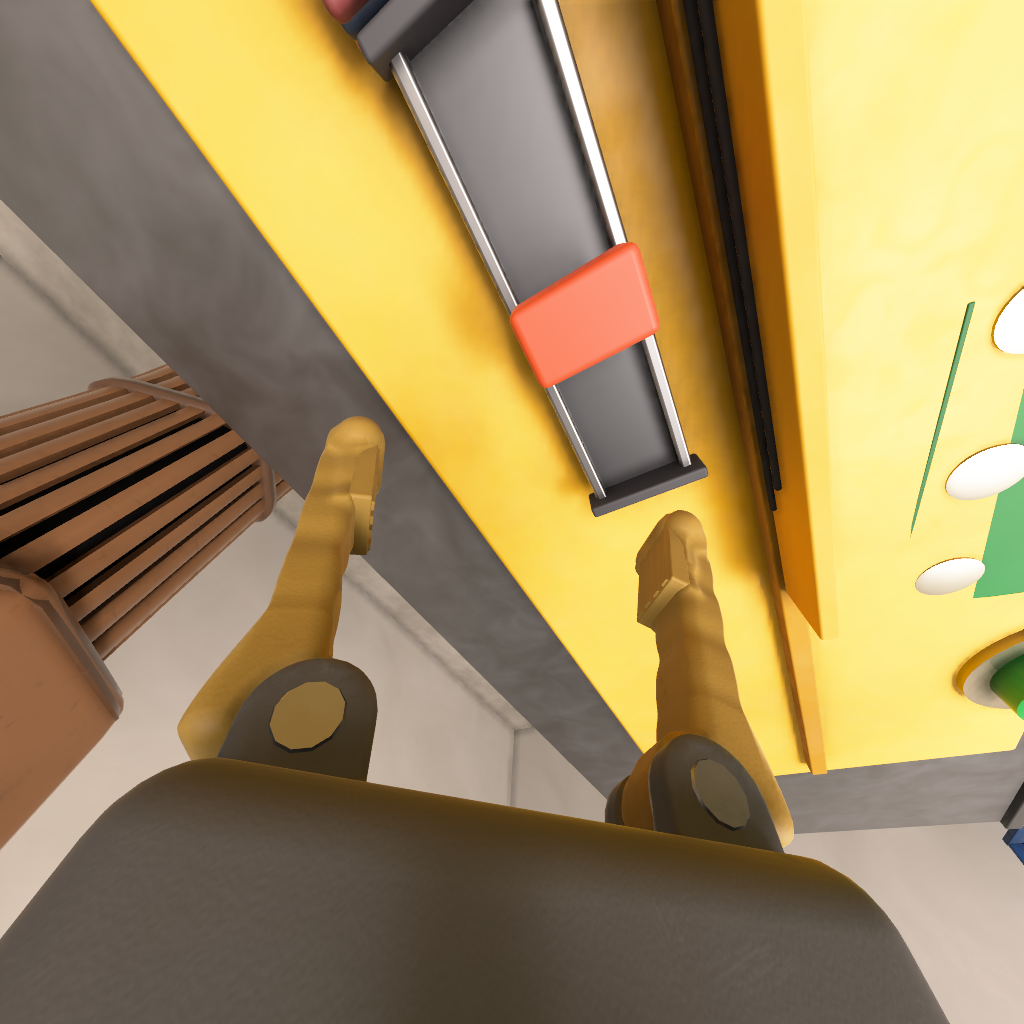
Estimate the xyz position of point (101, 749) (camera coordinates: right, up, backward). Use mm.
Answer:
(-918, -531, -809)

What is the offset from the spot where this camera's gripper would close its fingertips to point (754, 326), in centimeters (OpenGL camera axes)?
(10.7, 7.9, -2.9)

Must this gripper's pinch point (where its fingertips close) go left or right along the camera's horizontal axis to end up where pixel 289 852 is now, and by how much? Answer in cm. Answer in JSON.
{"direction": "left", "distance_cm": 2.3}

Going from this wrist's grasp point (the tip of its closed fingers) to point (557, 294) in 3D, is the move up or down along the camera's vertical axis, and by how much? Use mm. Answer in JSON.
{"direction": "up", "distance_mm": 80}

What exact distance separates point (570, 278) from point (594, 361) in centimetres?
3.3

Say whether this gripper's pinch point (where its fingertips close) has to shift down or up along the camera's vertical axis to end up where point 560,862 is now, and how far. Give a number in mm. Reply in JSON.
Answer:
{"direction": "down", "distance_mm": 41}

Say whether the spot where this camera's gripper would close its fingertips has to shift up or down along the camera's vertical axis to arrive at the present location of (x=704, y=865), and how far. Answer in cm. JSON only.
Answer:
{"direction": "down", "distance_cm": 4.5}

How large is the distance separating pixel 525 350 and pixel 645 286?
0.169ft

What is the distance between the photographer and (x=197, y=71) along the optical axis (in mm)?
154

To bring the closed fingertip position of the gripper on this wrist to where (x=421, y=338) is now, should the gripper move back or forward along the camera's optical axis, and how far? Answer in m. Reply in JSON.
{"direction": "forward", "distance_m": 0.074}

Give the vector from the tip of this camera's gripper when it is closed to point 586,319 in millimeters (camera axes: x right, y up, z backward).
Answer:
(26, 72, -11)

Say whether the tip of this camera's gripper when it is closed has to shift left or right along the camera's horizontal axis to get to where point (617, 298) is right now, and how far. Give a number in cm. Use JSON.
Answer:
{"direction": "right", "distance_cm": 3.8}

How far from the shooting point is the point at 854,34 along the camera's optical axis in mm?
137

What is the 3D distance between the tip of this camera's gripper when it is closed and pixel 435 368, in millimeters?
127

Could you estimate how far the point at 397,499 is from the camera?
29.2 centimetres

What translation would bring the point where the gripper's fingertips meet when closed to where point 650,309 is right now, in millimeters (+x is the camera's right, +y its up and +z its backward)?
(51, 75, -8)

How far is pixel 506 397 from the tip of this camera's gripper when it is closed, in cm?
11.3

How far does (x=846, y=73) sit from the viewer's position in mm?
143

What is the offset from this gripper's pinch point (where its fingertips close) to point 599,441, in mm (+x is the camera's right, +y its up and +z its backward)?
(51, 38, -90)

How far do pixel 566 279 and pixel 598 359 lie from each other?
0.033m
